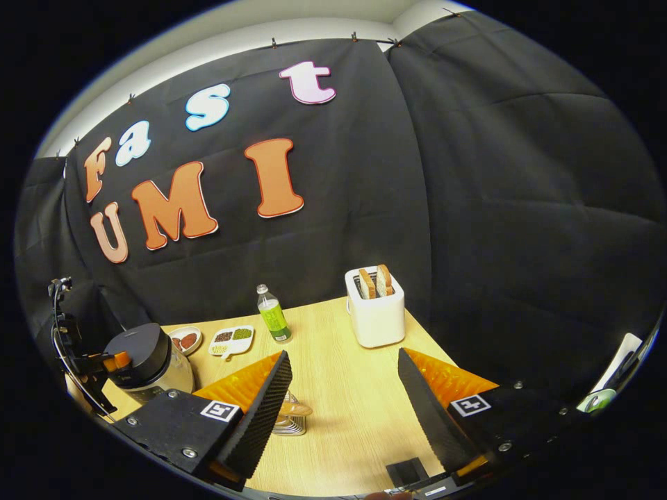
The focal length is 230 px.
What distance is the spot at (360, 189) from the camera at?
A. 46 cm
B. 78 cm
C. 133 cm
B. 78 cm
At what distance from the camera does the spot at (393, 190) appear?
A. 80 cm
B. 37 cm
A. 80 cm
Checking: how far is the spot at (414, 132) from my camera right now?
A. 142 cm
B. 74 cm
B. 74 cm
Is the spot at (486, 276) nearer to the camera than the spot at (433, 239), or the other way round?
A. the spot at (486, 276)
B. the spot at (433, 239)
A. the spot at (486, 276)
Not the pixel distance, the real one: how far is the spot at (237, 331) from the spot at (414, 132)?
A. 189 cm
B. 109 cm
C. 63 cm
B. 109 cm
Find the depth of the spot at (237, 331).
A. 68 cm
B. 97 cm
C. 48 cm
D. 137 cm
A. 68 cm
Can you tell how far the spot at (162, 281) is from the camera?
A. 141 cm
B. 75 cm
B. 75 cm
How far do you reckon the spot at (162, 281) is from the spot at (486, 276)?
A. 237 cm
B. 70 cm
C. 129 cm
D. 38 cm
C. 129 cm
